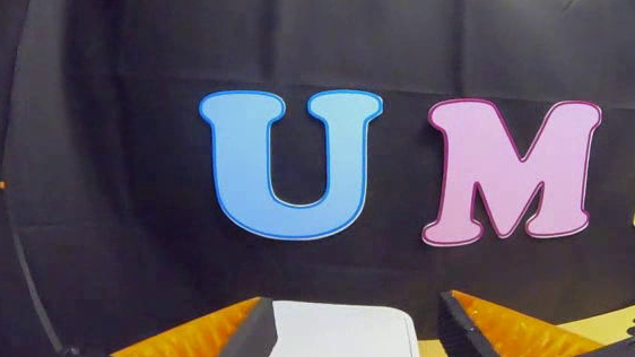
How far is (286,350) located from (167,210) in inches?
18.18

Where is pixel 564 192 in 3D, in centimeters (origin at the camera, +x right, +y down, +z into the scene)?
(48.2, 5.3, 59.8)

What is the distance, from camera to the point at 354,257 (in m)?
0.69

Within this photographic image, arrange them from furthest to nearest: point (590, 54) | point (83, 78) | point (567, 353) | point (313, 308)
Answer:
1. point (83, 78)
2. point (590, 54)
3. point (313, 308)
4. point (567, 353)

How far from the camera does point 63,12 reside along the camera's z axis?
576 mm

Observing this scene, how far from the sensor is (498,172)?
0.60m

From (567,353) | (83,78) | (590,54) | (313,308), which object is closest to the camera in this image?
(567,353)

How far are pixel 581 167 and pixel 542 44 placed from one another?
0.959ft

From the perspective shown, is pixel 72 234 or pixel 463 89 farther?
pixel 72 234

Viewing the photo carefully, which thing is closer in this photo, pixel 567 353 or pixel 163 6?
pixel 567 353

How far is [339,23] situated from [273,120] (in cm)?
23.2

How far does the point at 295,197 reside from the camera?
26.06 inches

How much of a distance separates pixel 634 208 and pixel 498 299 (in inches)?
15.52

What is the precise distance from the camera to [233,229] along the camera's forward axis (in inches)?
27.64

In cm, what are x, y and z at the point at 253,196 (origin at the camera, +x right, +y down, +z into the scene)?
(-11.9, 3.9, 66.7)

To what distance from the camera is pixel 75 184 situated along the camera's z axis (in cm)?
66.0

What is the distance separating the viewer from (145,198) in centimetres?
71.0

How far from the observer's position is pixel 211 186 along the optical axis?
2.230 feet

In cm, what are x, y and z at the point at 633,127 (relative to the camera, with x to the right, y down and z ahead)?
(67.6, -9.0, 55.4)

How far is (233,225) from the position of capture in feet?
2.29

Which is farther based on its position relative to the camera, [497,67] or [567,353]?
[497,67]

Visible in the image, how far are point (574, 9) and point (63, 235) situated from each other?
1.23 meters

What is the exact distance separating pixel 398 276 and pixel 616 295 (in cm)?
60.6
